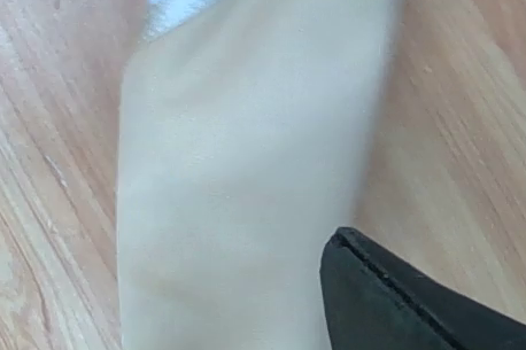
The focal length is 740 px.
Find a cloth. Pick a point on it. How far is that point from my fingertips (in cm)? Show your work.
Where the fingertips would meet: at (153, 242), depth ≈ 14.9 cm
Cloth: at (254, 71), depth ≈ 20.9 cm
Forward = object depth - fingertip depth = 20.9 - 14.9 = 6.0 cm
Right of the fingertips ≈ 2.8 cm
Down from the fingertips ≈ -4.1 cm
Distance = √(forward² + right² + down²) = √(6.0² + 2.8² + (-4.1)²) = 7.8 cm
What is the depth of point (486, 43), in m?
0.23
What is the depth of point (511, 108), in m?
0.23
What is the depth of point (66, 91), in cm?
24.3
